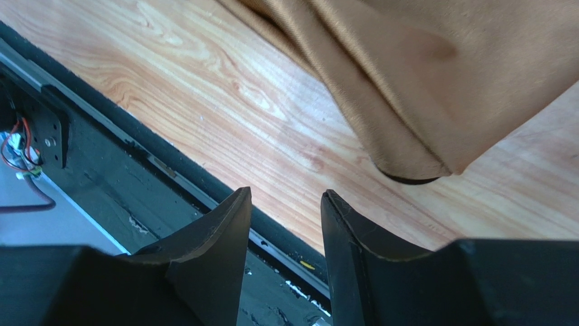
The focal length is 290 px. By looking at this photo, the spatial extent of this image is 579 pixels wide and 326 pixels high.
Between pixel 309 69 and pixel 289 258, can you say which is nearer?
pixel 309 69

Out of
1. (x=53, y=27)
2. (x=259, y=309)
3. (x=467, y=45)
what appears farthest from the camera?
(x=53, y=27)

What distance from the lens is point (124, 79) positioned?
0.803 feet

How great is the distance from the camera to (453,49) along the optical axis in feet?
0.386

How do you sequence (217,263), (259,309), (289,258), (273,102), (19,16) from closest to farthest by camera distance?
(217,263) < (273,102) < (289,258) < (259,309) < (19,16)

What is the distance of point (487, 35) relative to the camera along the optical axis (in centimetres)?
12.1

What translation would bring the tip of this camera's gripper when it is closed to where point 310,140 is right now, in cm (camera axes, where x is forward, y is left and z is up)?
(2.9, -1.5, 3.0)

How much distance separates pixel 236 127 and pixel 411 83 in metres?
0.119

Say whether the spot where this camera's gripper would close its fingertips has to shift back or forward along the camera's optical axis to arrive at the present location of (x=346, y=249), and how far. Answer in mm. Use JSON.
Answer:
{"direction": "back", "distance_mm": 67}

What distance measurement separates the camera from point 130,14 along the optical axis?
0.218 metres

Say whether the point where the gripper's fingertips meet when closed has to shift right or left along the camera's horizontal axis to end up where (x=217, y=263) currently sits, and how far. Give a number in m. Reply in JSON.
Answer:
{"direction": "left", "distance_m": 0.019}

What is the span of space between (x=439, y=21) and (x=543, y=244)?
0.402 feet

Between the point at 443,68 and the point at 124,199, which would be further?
the point at 124,199

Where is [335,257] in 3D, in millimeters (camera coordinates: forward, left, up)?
(103, -18, -34)

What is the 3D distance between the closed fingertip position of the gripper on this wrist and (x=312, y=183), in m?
0.041

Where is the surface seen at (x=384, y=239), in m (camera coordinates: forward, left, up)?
(0.082, -0.028, -0.022)

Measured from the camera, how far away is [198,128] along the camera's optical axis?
0.722 feet

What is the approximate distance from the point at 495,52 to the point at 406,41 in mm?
36

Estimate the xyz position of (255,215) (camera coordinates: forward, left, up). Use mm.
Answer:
(221, 23, -40)

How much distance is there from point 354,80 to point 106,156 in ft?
0.878

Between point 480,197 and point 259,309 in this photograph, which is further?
point 259,309

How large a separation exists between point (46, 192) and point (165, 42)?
0.307 metres

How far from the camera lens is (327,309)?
0.696 feet

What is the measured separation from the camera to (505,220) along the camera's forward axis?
140mm

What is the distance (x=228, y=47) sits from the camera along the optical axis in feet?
0.609

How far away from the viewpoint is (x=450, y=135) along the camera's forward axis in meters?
0.120

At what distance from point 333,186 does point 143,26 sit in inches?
7.16
